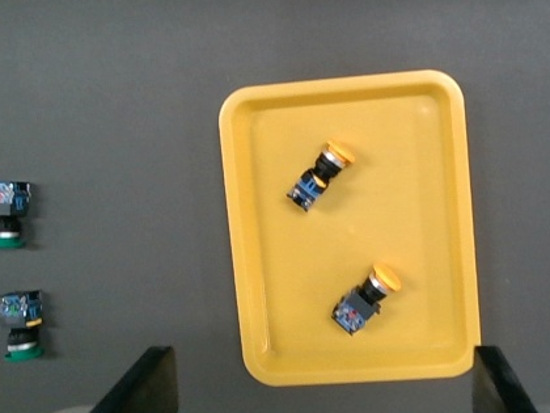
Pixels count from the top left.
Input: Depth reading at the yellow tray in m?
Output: Roughly 0.572 m.
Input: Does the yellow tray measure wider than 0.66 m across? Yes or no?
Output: No.
